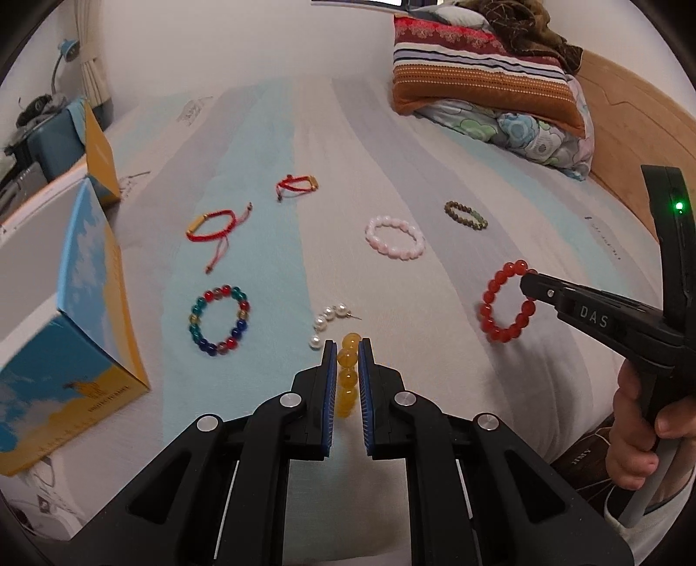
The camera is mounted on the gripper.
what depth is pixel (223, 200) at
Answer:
34.3 centimeters
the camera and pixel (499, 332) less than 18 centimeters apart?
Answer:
Nope
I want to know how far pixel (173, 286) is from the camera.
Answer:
23.8 centimeters
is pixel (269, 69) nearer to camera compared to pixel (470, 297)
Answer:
Nope
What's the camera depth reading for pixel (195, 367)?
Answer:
19.2 centimeters
